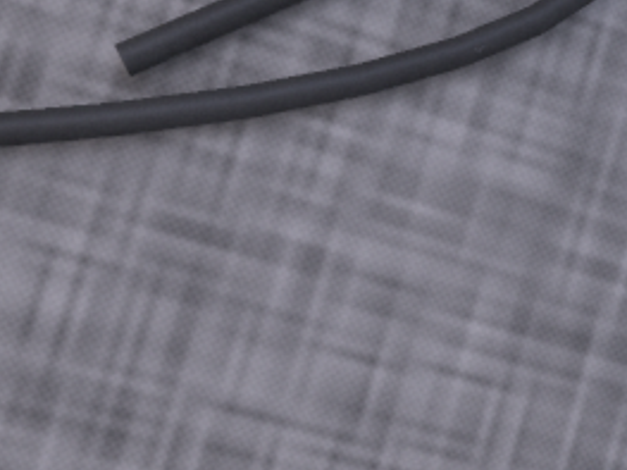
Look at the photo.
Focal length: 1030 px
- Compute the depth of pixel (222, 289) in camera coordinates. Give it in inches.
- 8.6 inches.
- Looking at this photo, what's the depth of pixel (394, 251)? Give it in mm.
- 220 millimeters.
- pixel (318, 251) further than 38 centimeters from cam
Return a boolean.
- False
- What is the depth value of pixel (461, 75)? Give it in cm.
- 22.2 centimeters.
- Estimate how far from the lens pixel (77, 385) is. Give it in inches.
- 8.5 inches.
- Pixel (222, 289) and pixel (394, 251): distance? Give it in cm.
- 3.6 centimeters.
